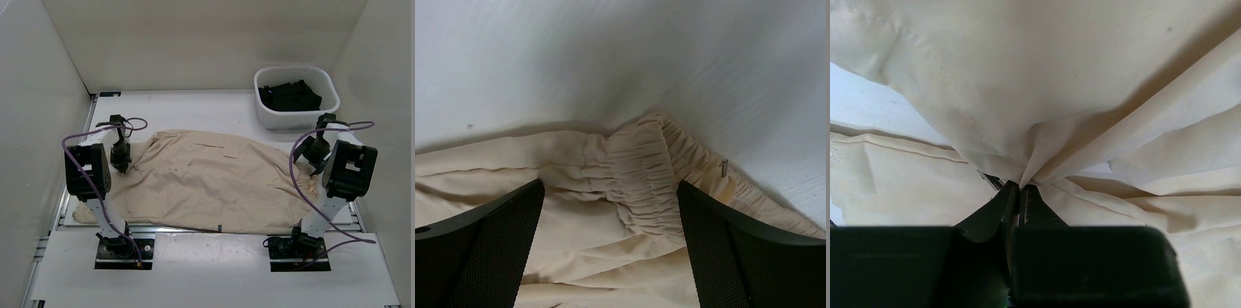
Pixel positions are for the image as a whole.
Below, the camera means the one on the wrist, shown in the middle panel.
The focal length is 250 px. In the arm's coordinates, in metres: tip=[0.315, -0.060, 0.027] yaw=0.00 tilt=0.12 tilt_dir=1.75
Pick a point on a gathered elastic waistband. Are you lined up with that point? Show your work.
Gathered elastic waistband: pixel (640, 174)
Spot straight below the gripper: (610, 186)
Gap right in the picture ≈ 0.017 m
Gap up in the picture ≈ 0.011 m
Picture right, in the arm's axes = (cos(yaw), sin(yaw)) = (cos(0.00), sin(0.00)) = (1.000, 0.000)
Picture up, in the arm's axes = (-sin(yaw), cos(yaw)) = (0.000, 1.000)
Move = gap right × picture right + gap up × picture up = 0.017 × (1.000, 0.000) + 0.011 × (0.000, 1.000) = (0.017, 0.011) m
Goal = tip + move = (0.315, -0.060) + (0.017, 0.011) = (0.332, -0.049) m
Length of the move = √(0.017² + 0.011²) = 0.02025 m
Lined up (within 0.02 m)? 0.02025 ≥ 0.02, so no
